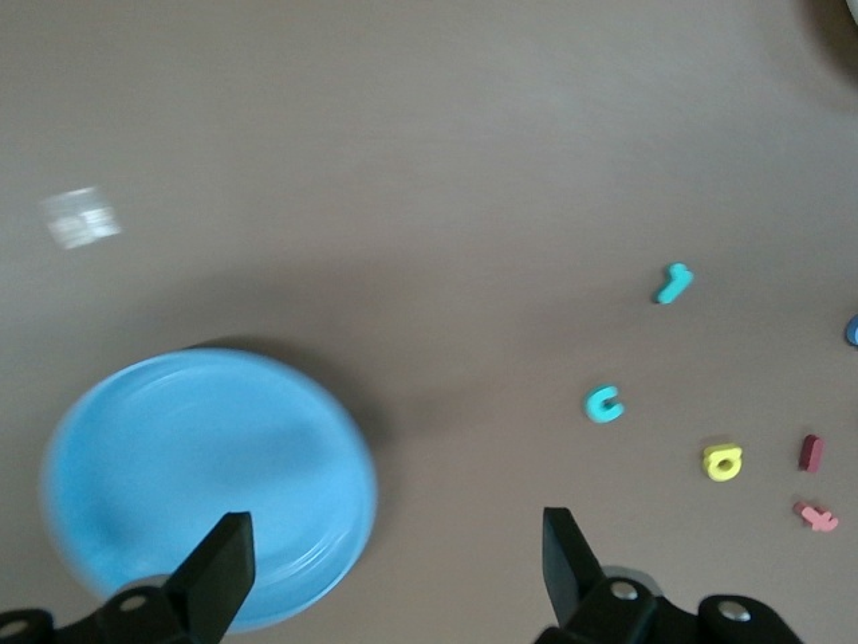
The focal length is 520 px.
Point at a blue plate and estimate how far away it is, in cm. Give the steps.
Position in the image: (195, 435)
Opposite edges: (52, 442), (370, 524)
Apparent size = √((370 − 52)² + (524 − 442)²) = 328 px
Physical size ≈ 19.9 cm
Distance = focal length × physical size / apparent size = 520 × 19.9 / 328 = 31.5 cm
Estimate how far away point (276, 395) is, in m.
0.334
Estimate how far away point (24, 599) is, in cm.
36.0
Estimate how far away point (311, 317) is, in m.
0.330
